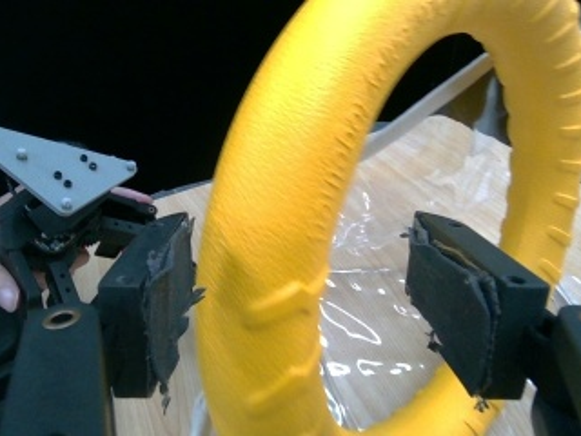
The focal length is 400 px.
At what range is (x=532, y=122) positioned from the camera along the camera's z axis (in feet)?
0.813

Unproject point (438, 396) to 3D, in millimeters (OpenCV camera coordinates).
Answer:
(94, 114, 256)

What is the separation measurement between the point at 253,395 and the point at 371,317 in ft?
0.797

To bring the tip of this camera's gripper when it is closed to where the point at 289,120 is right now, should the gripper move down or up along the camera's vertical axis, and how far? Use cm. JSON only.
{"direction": "up", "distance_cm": 3.4}

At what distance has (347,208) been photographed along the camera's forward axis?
0.463 meters

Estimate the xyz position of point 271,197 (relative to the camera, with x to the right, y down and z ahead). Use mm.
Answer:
(-5, -6, 110)

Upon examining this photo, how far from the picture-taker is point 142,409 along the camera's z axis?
0.291 m

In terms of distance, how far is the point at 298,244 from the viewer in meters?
0.111

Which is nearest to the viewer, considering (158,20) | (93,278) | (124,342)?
(124,342)

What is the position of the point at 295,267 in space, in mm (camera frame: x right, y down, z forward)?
(1, 14, 111)

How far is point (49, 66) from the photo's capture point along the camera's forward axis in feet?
3.017

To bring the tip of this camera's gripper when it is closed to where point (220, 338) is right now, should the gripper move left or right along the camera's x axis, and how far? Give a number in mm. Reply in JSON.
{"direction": "left", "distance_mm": 23}

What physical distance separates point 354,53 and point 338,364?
0.841 ft

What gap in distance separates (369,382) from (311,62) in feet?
0.841

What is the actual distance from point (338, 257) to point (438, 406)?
0.177 m

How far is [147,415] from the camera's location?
28.8 centimetres

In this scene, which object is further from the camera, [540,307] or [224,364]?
[224,364]

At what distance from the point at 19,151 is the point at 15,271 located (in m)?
0.073

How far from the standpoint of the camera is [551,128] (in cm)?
24.6

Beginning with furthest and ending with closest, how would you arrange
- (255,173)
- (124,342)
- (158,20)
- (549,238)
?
(158,20) > (549,238) > (255,173) > (124,342)

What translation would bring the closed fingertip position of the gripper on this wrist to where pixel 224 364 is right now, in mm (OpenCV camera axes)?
(-22, 38, 6)

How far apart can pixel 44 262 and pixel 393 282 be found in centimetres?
28.5

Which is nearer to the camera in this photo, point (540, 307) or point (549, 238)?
point (540, 307)

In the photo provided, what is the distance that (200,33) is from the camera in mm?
976

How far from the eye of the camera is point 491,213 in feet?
1.432

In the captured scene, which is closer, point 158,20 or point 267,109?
point 267,109

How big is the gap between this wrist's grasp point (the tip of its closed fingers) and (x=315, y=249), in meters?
0.006
